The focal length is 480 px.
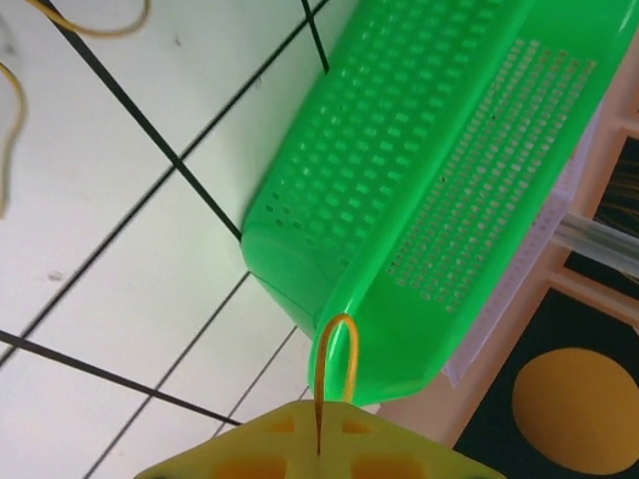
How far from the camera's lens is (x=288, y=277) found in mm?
237

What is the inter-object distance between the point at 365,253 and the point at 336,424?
0.114m

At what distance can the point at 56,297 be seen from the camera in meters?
0.199

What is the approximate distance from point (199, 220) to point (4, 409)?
12.0cm

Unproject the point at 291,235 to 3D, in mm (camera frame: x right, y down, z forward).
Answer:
(-14, -2, 238)

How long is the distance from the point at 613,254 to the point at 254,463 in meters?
0.854

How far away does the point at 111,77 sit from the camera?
177mm

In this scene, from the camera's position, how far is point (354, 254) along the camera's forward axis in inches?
8.04

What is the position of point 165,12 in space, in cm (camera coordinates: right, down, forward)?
(-5.8, -8.6, 18.2)

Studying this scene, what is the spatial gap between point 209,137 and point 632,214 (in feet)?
2.343

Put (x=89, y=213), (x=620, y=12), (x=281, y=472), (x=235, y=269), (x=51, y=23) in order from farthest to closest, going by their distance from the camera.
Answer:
(x=620, y=12) > (x=235, y=269) > (x=89, y=213) > (x=51, y=23) > (x=281, y=472)

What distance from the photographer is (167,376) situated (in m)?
0.282

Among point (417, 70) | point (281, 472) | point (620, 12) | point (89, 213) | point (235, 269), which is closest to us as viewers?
point (281, 472)

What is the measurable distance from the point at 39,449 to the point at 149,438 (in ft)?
0.250

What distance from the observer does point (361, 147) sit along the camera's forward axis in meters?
0.228

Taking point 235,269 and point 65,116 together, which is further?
point 235,269

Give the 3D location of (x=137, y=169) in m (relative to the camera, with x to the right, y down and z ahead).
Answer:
(-0.077, -0.030, 0.203)

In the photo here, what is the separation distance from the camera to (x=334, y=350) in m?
0.202

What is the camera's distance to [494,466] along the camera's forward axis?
0.694 metres

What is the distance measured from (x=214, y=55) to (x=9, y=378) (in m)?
0.162

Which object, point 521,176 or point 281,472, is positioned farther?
point 521,176

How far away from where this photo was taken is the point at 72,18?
15.7cm

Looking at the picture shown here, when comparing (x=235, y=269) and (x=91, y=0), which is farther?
(x=235, y=269)
